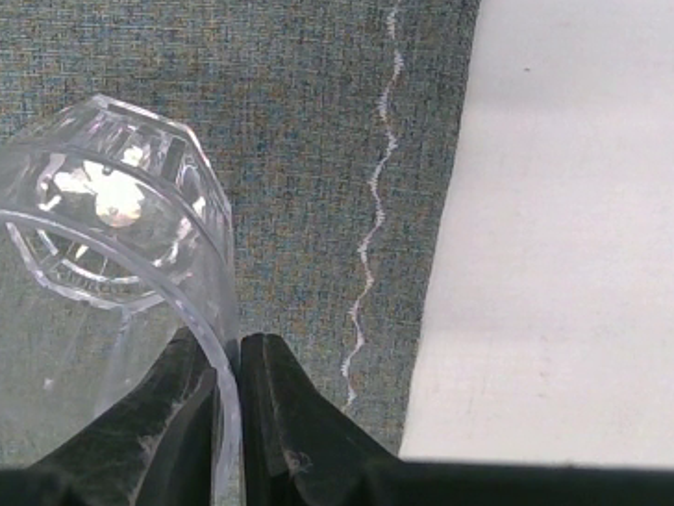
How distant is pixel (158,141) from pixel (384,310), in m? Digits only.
0.092

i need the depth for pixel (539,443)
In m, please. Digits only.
0.273

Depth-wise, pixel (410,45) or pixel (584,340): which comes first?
pixel (410,45)

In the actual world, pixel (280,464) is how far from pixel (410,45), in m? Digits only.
0.154

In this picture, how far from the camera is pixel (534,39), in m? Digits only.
0.210

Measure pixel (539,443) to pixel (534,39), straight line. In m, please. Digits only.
0.144

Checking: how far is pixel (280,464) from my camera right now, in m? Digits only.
0.077

